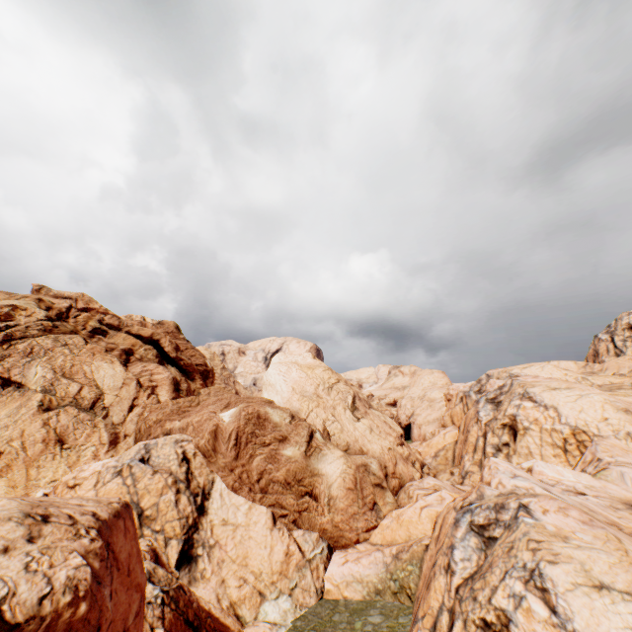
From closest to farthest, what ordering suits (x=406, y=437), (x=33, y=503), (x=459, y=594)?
(x=33, y=503), (x=459, y=594), (x=406, y=437)

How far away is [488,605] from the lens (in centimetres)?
1186

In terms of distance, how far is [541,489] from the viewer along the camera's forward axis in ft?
55.9

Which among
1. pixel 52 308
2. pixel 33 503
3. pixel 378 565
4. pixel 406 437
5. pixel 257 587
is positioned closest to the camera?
pixel 33 503

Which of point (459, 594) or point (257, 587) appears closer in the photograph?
point (459, 594)

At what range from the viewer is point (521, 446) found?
1238 inches

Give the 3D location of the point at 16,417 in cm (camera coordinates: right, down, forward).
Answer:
(-2556, 863, 2695)

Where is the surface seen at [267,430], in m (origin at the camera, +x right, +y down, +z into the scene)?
(-4.46, 10.41, 28.83)

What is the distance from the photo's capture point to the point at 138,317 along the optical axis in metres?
53.4

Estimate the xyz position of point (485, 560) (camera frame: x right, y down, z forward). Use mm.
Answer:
(7700, 11112, 14367)

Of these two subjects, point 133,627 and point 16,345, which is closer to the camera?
point 133,627

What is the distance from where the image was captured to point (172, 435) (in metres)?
27.7

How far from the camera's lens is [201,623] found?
1502cm

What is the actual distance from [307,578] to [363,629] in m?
5.46

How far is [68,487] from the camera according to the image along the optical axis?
23.2 meters

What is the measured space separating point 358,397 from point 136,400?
2584 cm

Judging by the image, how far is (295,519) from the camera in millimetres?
25828

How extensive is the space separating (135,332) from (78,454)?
18.0 m

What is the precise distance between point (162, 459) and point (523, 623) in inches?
953

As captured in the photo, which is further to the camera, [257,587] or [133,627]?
[257,587]

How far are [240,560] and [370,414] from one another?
21.4 m

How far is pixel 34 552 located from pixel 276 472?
913 inches

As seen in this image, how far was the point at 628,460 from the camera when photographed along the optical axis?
2372 centimetres
